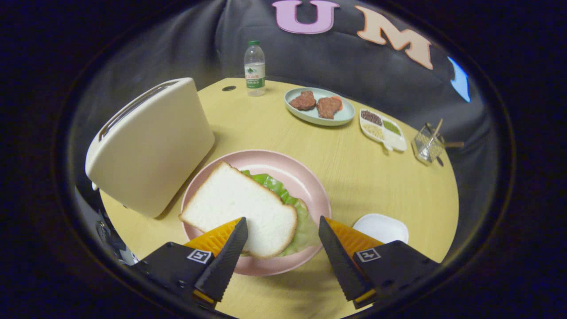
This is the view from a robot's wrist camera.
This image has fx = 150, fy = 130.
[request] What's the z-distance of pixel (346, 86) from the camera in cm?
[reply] about 52 cm
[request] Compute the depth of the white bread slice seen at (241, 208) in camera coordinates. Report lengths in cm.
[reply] about 18 cm
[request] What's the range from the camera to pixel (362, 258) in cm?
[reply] about 6 cm
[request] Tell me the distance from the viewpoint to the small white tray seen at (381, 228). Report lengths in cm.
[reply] about 18 cm
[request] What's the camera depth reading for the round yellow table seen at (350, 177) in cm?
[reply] about 26 cm
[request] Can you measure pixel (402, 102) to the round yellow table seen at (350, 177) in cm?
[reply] about 55 cm
